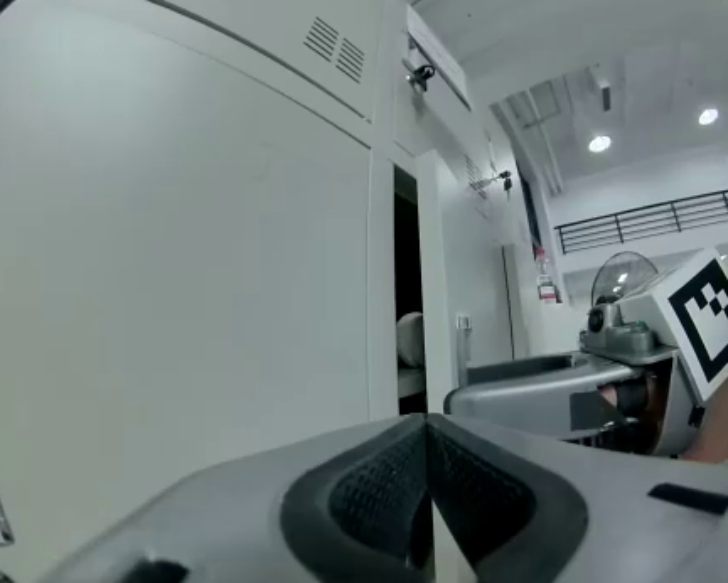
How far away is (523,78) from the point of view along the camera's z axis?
1059 mm

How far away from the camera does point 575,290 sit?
4822 mm

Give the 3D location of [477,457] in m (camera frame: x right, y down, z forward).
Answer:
(0.033, 0.052, 0.065)

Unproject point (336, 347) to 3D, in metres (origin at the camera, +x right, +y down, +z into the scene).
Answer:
(-0.018, 0.036, 0.163)

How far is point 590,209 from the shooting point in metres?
4.402

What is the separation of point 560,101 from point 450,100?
16.894 feet

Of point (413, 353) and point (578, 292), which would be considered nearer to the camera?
point (413, 353)

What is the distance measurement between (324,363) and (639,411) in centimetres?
18.4

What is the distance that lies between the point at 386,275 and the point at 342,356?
7.4 cm

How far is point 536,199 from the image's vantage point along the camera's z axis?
4.741m

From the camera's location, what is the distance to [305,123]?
0.169 metres

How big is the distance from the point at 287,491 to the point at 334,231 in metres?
0.150

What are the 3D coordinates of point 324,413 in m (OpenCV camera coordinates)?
(-0.026, 0.073, 0.148)

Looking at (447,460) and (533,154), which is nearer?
(447,460)

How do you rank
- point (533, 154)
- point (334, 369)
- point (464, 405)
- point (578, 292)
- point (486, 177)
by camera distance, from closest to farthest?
point (464, 405), point (334, 369), point (486, 177), point (533, 154), point (578, 292)

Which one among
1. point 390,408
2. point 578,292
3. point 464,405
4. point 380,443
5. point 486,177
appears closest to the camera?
point 380,443

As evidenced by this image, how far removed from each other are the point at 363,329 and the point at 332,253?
2.20 inches

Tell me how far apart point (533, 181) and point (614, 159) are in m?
2.119

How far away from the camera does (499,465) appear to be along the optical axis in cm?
5.7

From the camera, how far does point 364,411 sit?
0.167m

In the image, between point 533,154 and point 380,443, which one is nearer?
point 380,443

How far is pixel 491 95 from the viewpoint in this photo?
1240 millimetres

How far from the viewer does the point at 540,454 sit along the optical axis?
0.056 meters
